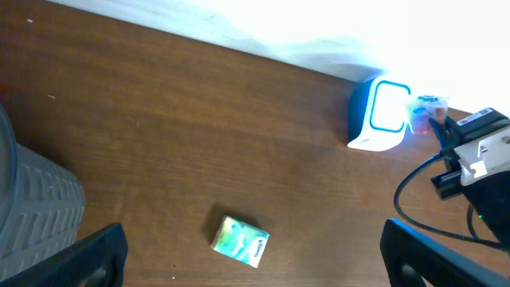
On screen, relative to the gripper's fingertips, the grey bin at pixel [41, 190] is higher.
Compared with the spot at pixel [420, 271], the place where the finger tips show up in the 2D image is higher.
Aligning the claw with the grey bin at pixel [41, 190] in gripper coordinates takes 7.3 in to the left and 2.4 in down.
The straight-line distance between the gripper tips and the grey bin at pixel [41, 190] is 8.8 in.
